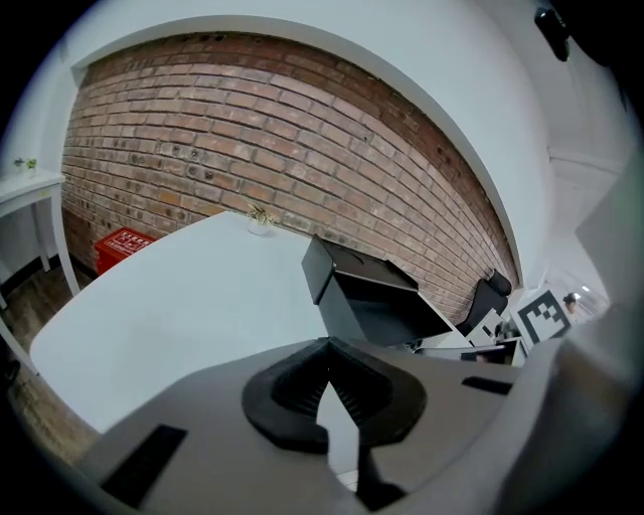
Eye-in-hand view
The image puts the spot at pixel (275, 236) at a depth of 438 millimeters.
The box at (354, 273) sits 250 millimeters from the camera.
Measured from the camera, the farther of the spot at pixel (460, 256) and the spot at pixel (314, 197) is the spot at pixel (460, 256).
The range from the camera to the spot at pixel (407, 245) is 684 millimeters.
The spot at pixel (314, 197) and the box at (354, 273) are 379 millimeters apart.
